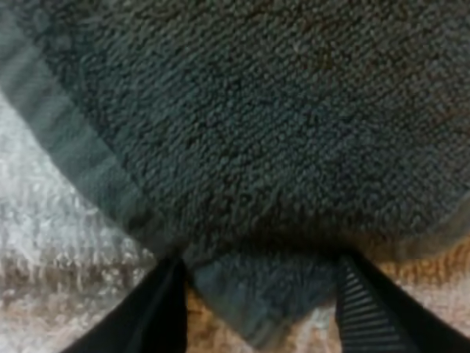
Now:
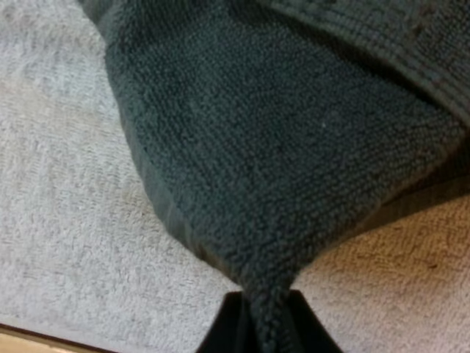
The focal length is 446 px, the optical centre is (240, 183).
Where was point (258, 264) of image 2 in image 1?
moved
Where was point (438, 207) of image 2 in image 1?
out of view
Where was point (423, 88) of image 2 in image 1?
out of view
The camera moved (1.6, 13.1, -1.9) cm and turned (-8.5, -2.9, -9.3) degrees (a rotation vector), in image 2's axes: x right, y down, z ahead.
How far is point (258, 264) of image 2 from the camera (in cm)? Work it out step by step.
In image 1: it moved, so can't triangulate
Depth by eye ≈ 10.7 cm
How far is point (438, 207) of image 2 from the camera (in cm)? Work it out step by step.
In image 1: out of view, so can't triangulate
Depth by eye ≈ 14.3 cm
